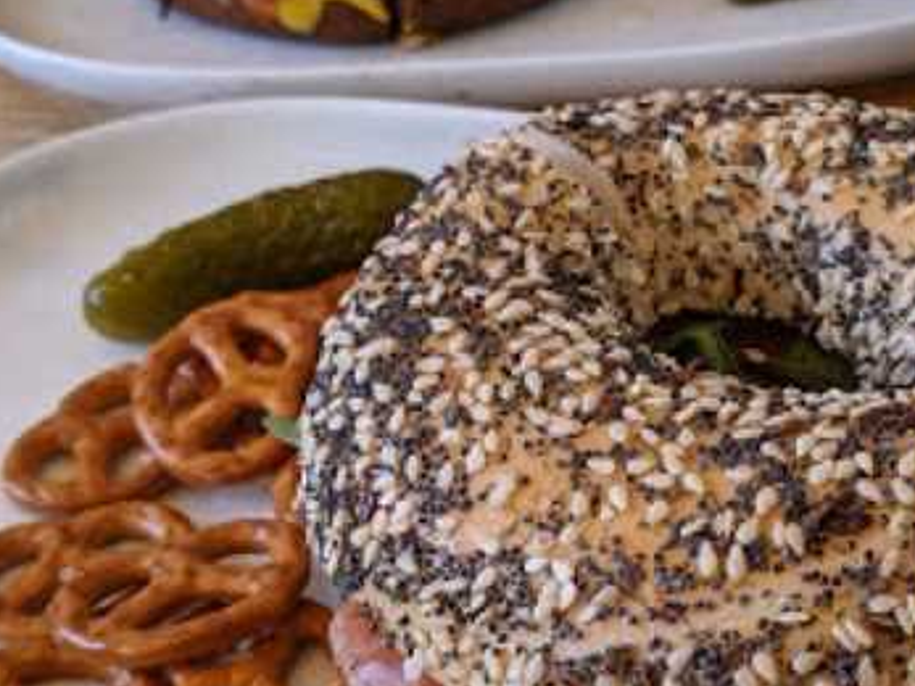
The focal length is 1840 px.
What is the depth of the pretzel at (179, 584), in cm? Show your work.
Edges: (52, 628), (308, 569)
Real span ≈ 3.5 cm
Span in pixels = √((308 − 52)² + (628 − 569)²) = 263 px
Distance from the camera = focal length × real span ÷ span in pixels = 1840 × 3.5 ÷ 263 = 24.5 cm
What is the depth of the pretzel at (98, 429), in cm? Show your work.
Edges: (1, 478), (139, 430)
Real span ≈ 2.2 cm
Span in pixels = √((139 − 1)² + (478 − 430)²) = 146 px
Distance from the camera = focal length × real span ÷ span in pixels = 1840 × 2.2 ÷ 146 = 27.7 cm
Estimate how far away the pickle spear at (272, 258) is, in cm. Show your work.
Edges: (82, 305), (421, 188)
Real span ≈ 5.9 cm
Span in pixels = √((421 − 82)² + (305 − 188)²) = 359 px
Distance from the camera = focal length × real span ÷ span in pixels = 1840 × 5.9 ÷ 359 = 30.2 cm
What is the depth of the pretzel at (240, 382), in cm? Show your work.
Edges: (156, 465), (349, 278)
Real span ≈ 4.1 cm
Span in pixels = √((349 − 156)² + (465 − 278)²) = 269 px
Distance from the camera = focal length × real span ÷ span in pixels = 1840 × 4.1 ÷ 269 = 28.0 cm
